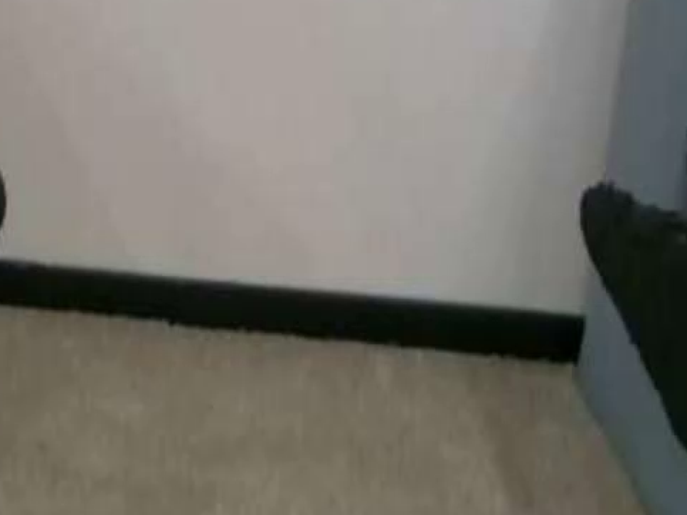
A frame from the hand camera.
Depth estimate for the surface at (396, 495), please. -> 0.698 m
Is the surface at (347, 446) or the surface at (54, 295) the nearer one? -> the surface at (347, 446)
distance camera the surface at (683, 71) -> 0.694 m
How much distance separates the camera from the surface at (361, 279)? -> 0.893 m
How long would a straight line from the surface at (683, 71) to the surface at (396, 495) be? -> 0.403 m
